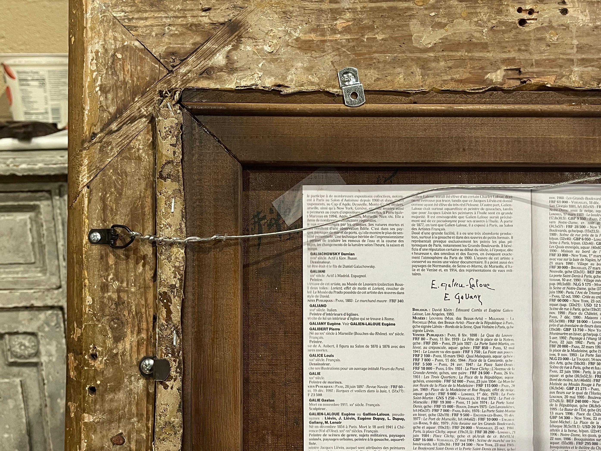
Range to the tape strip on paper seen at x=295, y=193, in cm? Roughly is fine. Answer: 40 cm
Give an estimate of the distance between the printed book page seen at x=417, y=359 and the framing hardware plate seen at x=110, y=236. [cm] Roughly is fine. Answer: 20 cm
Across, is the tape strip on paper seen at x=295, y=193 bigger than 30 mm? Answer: Nope
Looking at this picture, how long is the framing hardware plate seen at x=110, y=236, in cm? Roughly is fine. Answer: 3 cm
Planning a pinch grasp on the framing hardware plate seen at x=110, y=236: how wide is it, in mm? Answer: 13 mm
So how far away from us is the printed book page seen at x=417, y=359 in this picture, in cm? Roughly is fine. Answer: 40 cm
